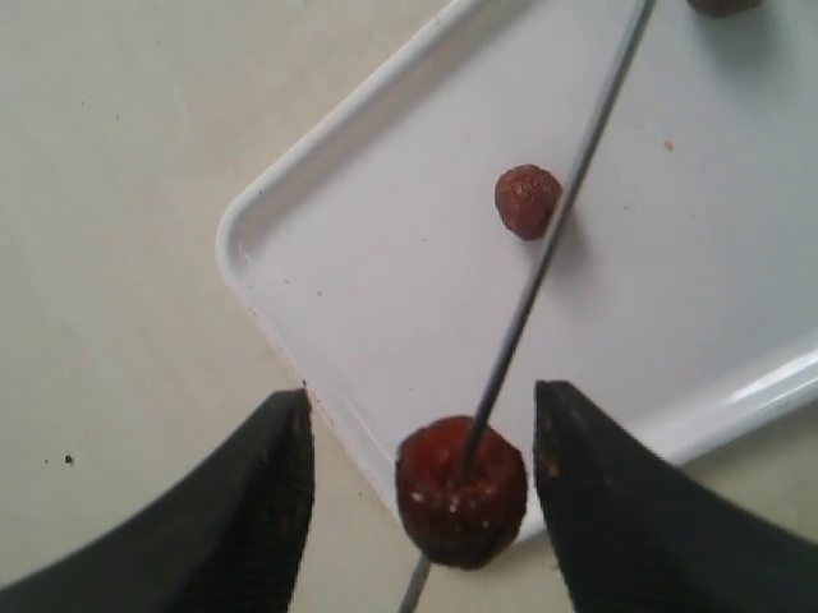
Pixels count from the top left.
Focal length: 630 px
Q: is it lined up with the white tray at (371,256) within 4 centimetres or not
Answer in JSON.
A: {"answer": true}
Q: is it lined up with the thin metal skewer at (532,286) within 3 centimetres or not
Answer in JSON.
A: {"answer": false}
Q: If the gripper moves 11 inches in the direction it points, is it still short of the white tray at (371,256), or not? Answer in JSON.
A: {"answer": false}
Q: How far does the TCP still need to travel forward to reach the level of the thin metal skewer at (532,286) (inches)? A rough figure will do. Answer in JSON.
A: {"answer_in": 5}
